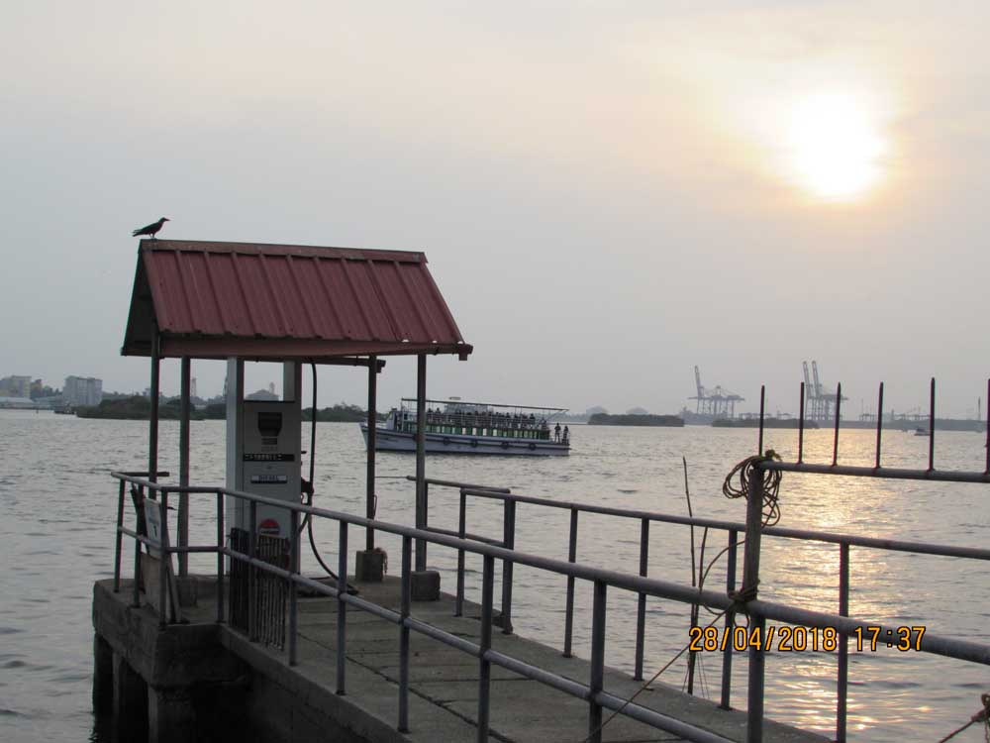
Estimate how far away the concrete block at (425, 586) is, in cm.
1003.9
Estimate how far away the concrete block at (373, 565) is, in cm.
1085.9
